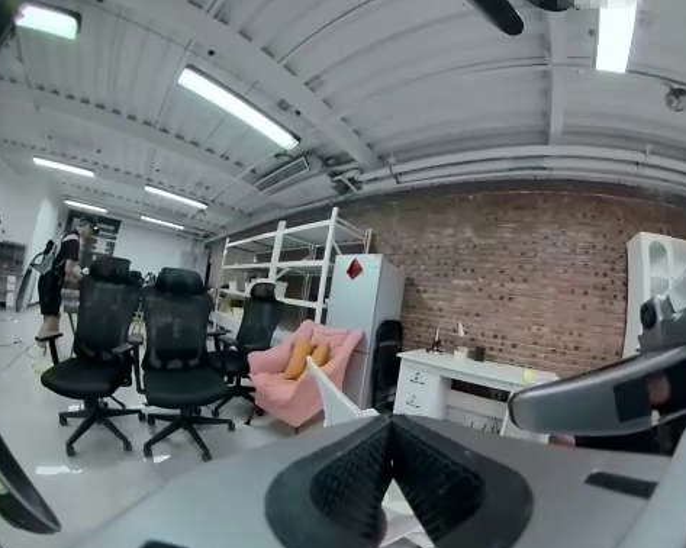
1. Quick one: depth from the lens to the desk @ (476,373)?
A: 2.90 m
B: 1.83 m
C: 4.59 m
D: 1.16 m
D
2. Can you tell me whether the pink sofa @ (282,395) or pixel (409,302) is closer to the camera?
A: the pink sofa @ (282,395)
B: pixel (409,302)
A
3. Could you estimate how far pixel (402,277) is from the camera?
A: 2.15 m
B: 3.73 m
A
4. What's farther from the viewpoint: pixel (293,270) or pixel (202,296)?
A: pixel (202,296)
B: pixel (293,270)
B
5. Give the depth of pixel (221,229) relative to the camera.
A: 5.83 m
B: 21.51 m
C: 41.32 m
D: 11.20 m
A
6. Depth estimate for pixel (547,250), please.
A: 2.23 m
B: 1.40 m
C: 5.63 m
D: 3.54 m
B
